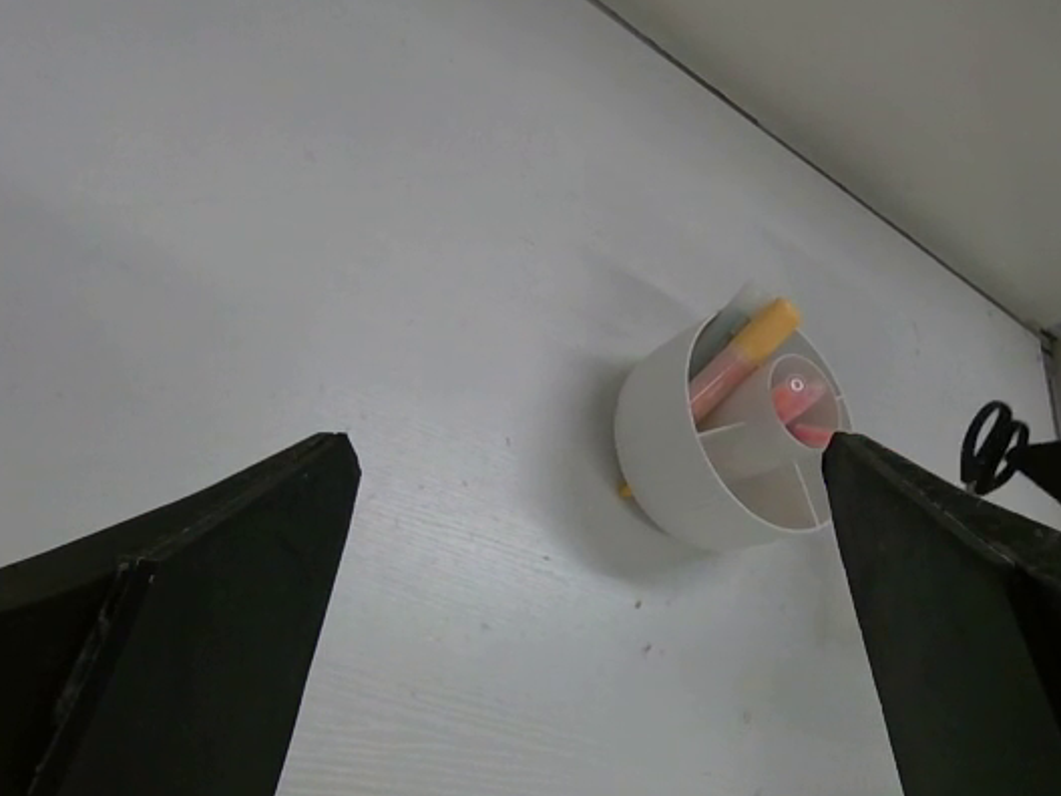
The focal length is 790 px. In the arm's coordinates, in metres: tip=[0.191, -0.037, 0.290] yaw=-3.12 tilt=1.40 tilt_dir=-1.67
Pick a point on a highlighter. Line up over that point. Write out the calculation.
Highlighter: pixel (778, 320)
Going straight down, the gripper lands at: (255, 632)
Error right in the picture ≈ 0.235 m
Error up in the picture ≈ 0.180 m
Picture right, in the arm's axes = (cos(yaw), sin(yaw)) = (cos(-3.12), sin(-3.12)) = (-1.000, -0.022)
Picture up, in the arm's axes = (-sin(yaw), cos(yaw)) = (0.022, -1.000)
Move = error right * picture right + error up * picture up = 0.235 * (-1.000, -0.022) + 0.180 * (0.022, -1.000) = (-0.231, -0.185) m
New position = tip + move = (0.191, -0.037) + (-0.231, -0.185) = (-0.040, -0.222) m
Distance to move = sqrt((-0.231)^2 + (-0.185)^2) = 0.296 m
Lined up already (within 0.02 m)? 0.296 >= 0.02, so no
